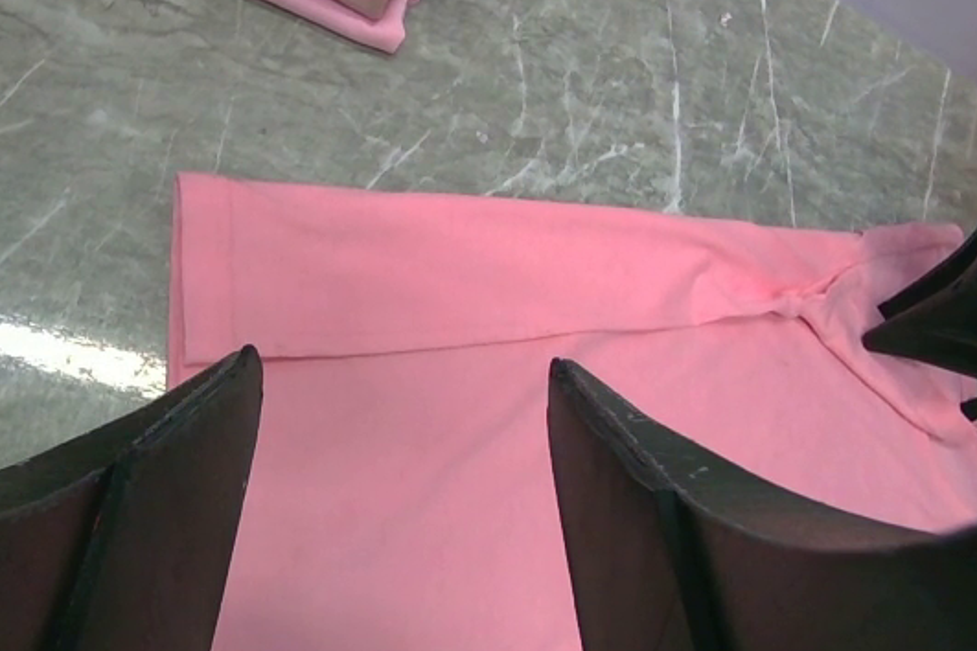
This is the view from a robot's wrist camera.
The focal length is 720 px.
What's the approach-axis offset to the pink cloth seen at 400,589 from the fingertips? Use inches. Round it. Number only. 1
